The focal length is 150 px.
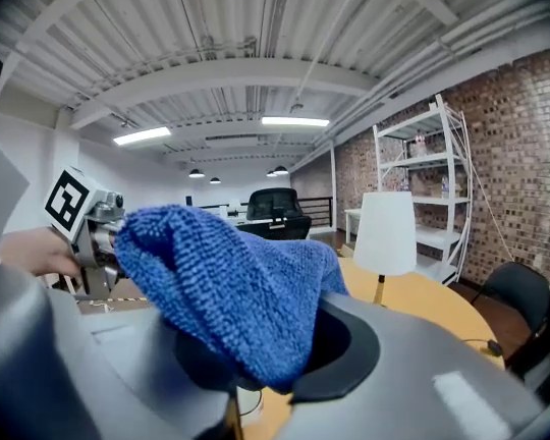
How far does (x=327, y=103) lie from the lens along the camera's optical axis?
246.3 cm

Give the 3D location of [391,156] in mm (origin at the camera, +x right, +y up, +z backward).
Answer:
(1932, 1039, -2038)

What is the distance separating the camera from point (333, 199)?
3.921m

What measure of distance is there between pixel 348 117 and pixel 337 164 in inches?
53.67

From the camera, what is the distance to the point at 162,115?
7.497 feet

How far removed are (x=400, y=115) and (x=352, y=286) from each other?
8.950 ft

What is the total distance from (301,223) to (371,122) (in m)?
2.792

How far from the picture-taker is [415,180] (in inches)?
65.42

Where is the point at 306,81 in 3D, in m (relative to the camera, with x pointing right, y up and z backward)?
(0.388, 1.771, -1.524)

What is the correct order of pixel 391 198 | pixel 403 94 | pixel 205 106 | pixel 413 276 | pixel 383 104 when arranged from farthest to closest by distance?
pixel 205 106
pixel 383 104
pixel 403 94
pixel 413 276
pixel 391 198

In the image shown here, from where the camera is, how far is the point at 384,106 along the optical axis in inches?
73.14

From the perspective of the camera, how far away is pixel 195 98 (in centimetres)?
204.2

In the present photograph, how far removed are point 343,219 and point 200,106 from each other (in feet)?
13.342

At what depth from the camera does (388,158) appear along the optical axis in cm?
210.5

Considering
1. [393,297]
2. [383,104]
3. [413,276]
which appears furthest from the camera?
[383,104]

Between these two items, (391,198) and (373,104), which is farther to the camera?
(373,104)

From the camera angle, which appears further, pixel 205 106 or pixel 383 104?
pixel 205 106

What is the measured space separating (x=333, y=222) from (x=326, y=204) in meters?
0.543

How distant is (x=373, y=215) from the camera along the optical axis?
29.6 centimetres

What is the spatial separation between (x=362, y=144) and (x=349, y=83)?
1.413 metres

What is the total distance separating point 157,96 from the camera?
136.1 centimetres

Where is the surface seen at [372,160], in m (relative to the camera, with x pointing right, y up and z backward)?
(1.866, 1.131, -2.510)
